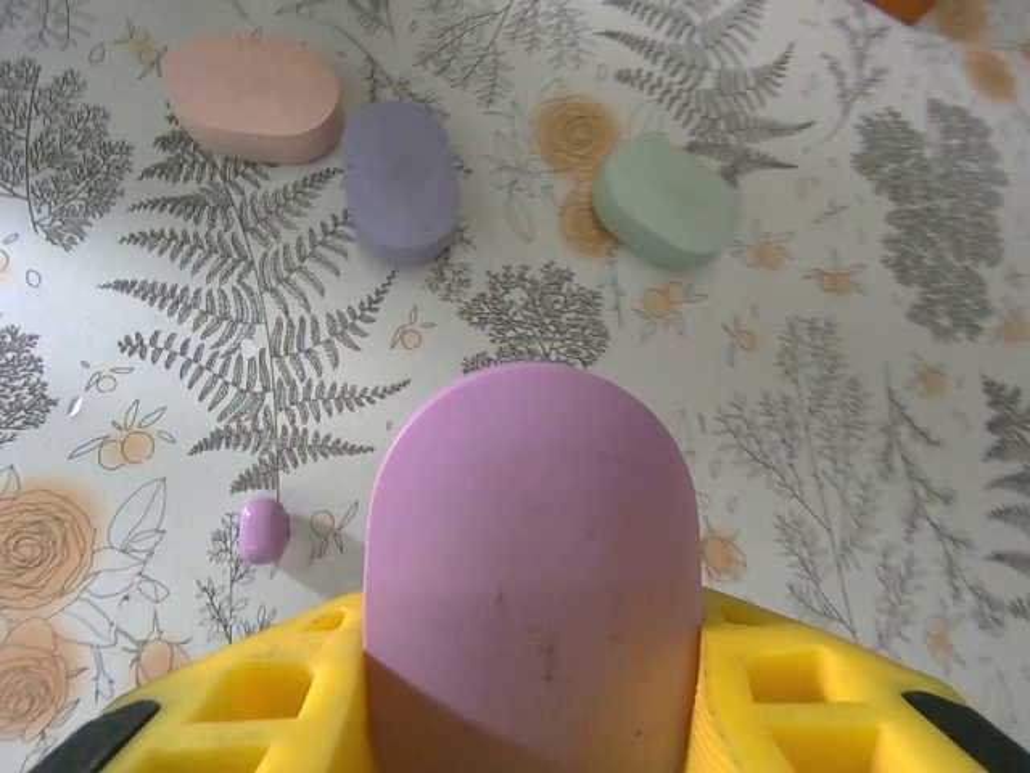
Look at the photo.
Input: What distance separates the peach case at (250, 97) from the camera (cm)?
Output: 22.1 centimetres
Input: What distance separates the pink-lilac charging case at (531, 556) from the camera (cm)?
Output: 7.0 centimetres
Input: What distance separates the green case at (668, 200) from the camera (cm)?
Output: 24.5 centimetres
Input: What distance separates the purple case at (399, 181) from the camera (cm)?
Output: 22.3 centimetres
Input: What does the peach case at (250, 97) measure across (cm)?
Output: 6.0 centimetres
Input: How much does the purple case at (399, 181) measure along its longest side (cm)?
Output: 6.1 centimetres
